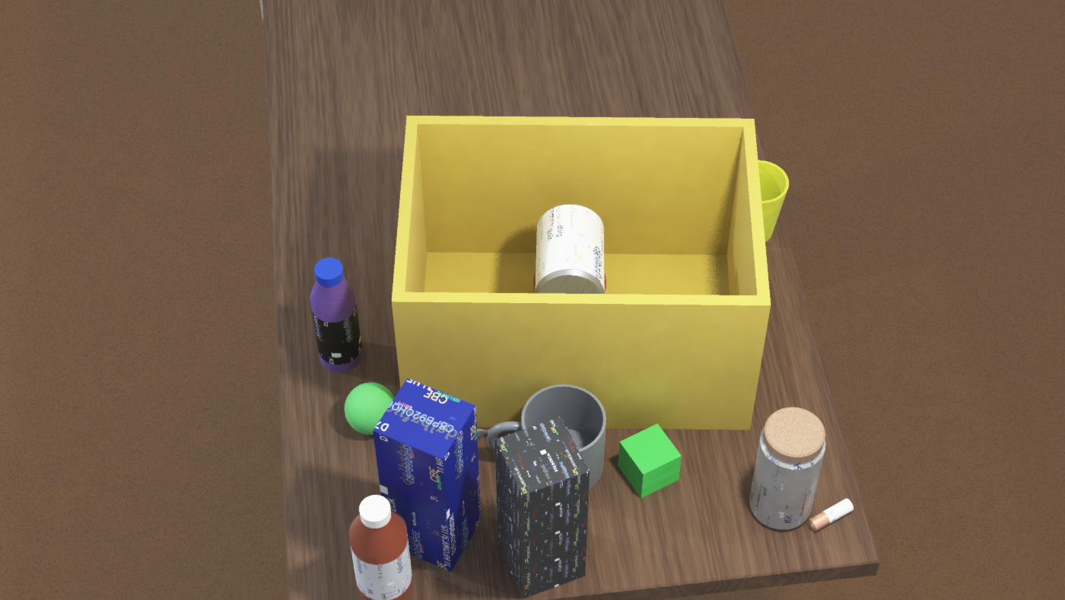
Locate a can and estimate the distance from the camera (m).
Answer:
(570,251), 1.890 m

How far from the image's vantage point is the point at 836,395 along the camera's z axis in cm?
309.2

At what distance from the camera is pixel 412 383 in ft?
5.667

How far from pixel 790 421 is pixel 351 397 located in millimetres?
474

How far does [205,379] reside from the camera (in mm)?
3117

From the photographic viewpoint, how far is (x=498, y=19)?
7.742 ft

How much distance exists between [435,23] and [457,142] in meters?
0.444

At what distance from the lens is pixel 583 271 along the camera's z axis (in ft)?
6.146

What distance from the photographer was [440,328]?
5.951 feet

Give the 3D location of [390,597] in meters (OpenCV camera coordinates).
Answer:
(-0.144, 0.301, 1.798)

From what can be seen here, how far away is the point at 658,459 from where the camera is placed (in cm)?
186.8

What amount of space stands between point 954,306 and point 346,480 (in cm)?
163.4

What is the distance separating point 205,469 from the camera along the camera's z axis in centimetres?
300.0

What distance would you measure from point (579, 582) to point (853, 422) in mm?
1329

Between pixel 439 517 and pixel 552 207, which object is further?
pixel 552 207

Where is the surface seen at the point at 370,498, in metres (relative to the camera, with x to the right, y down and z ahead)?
(-0.157, 0.193, 1.723)

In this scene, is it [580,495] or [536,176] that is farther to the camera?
[536,176]

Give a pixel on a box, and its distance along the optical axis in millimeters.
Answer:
(430, 470), 1698 millimeters

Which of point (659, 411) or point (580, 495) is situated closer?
point (580, 495)
